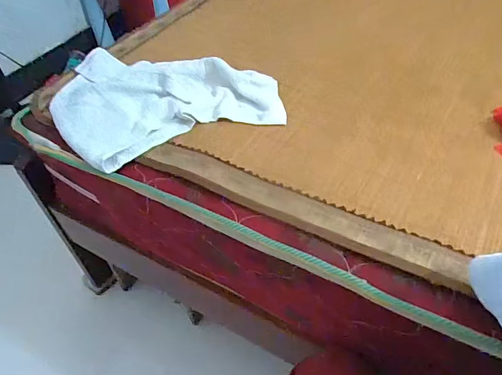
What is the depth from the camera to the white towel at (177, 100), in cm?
73.9
